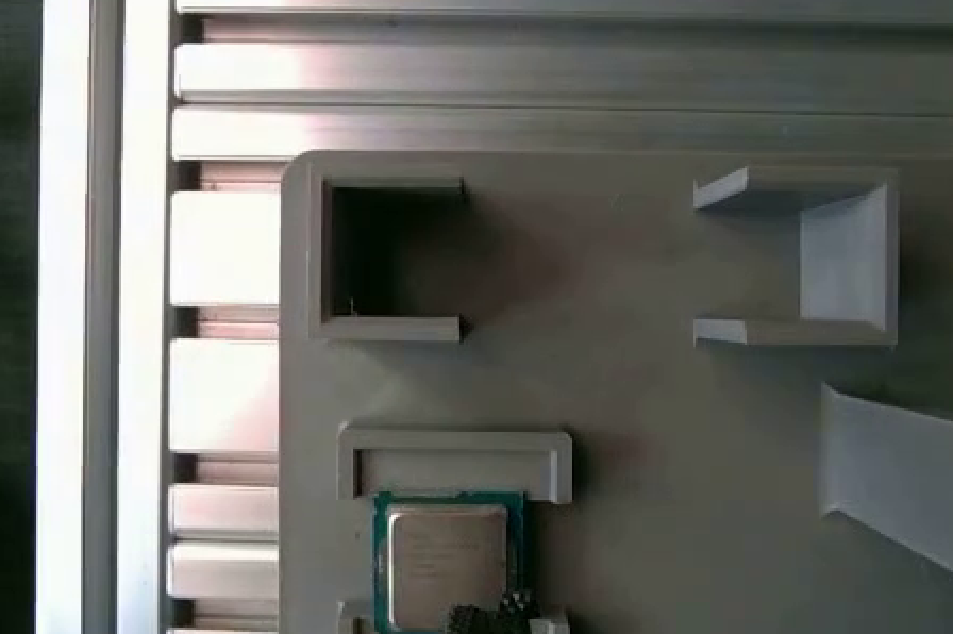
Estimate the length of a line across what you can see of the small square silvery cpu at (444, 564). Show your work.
Physical span ≈ 3.6 cm
Opposite edges: (375, 564), (522, 564)
Span in pixels = 522 - 375 = 147 px
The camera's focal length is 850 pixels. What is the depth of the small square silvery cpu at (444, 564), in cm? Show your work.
Depth = focal length * physical span / span in pixels = 850 * 3.6 / 147 = 20.8 cm
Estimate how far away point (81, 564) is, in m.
0.232
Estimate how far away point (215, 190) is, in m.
0.233
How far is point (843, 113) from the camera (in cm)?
22.4
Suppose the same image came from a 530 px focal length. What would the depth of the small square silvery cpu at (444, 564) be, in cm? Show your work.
Depth = focal length * physical span / span in pixels = 530 * 3.6 / 147 = 13.0 cm
